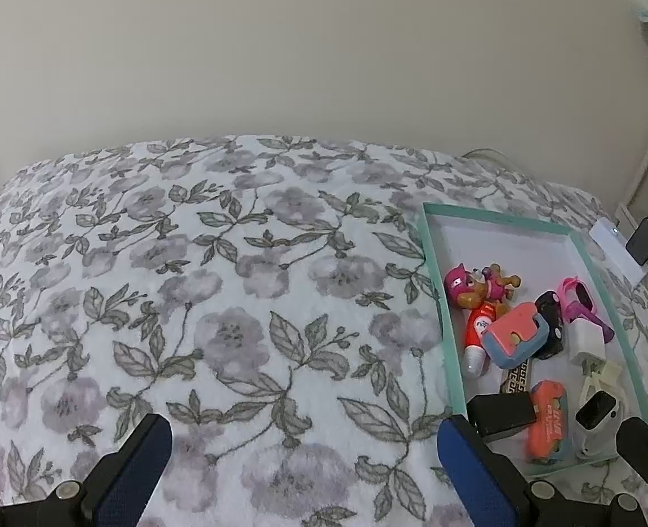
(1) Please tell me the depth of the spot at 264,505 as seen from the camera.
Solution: 0.195 m
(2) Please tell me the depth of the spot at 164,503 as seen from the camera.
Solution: 0.186 m
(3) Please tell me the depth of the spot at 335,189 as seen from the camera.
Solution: 0.448 m
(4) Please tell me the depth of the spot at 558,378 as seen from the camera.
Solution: 0.266 m
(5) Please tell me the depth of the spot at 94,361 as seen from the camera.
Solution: 0.265 m
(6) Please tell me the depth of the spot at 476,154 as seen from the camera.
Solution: 0.563 m
